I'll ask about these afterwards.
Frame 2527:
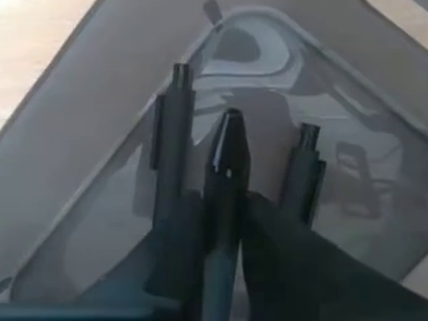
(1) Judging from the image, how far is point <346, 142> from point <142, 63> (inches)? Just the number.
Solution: 3.4
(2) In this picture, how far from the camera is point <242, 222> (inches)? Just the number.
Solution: 4.2
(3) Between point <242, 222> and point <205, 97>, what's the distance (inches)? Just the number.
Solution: 2.9
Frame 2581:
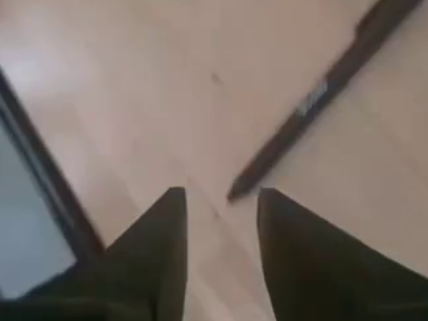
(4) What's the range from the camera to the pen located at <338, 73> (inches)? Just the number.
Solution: 7.6
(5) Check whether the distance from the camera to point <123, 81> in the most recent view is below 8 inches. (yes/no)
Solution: no
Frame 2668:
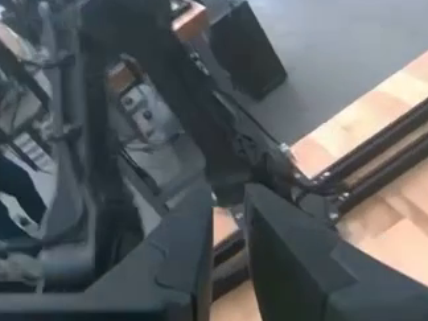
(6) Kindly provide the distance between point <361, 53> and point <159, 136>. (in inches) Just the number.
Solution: 51.0
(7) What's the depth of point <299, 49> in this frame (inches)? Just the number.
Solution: 115.2
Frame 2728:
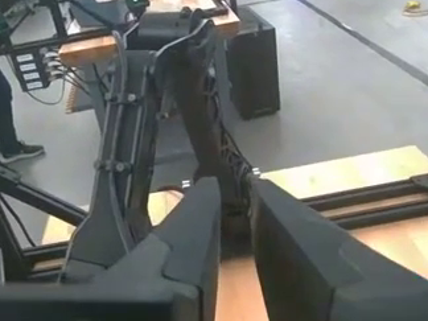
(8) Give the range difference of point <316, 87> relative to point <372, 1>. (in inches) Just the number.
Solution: -55.7
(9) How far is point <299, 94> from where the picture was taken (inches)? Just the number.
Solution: 119.6
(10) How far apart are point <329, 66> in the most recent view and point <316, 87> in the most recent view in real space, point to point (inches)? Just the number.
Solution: 15.4
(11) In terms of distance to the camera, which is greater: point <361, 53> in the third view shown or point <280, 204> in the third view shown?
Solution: point <361, 53> in the third view shown
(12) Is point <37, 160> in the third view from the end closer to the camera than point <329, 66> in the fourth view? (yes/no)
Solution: yes
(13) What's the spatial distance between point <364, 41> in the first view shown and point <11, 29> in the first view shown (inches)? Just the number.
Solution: 5.7
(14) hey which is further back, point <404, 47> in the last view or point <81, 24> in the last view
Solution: point <404, 47> in the last view
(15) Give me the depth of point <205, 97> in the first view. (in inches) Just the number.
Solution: 6.7
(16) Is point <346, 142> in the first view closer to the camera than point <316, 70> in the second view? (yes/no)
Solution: yes
